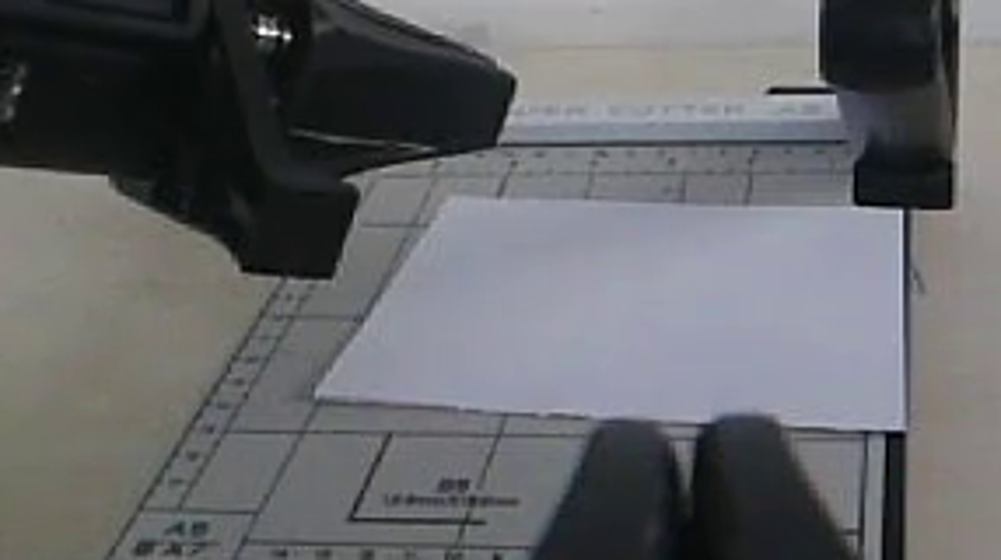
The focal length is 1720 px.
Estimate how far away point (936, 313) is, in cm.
51.8
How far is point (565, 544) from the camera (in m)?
0.097
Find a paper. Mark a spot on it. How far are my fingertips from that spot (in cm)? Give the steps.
Where the fingertips would meet: at (683, 539), depth ≈ 12.0 cm
Paper: at (530, 309), depth ≈ 46.8 cm
Forward = object depth - fingertip depth = 46.8 - 12.0 = 34.8 cm
Right of the fingertips ≈ -4.3 cm
Down from the fingertips ≈ 3.0 cm
Total distance = √(forward² + right² + down²) = √(34.8² + (-4.3)² + 3.0²) = 35.2 cm
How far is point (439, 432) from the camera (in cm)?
42.3
